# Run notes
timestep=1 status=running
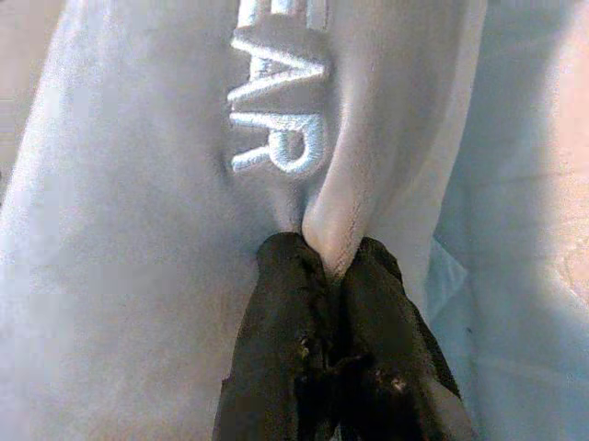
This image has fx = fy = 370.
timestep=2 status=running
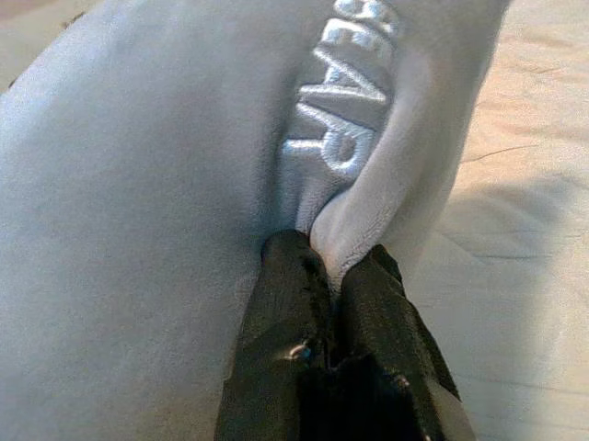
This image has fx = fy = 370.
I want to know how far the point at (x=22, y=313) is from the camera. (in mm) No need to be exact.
about 80 millimetres
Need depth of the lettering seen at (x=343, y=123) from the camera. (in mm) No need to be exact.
about 90 millimetres
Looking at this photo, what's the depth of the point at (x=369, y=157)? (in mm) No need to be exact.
about 87 millimetres
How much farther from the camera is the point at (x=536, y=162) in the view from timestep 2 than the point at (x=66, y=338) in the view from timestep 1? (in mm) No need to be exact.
237 millimetres
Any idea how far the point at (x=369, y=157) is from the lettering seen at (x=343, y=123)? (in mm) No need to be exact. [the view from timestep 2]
about 11 millimetres
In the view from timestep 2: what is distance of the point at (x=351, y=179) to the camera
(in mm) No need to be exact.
about 87 millimetres
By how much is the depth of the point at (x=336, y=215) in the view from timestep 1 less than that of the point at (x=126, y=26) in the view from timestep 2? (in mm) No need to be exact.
20 millimetres
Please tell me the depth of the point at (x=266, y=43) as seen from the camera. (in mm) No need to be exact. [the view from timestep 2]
about 97 millimetres
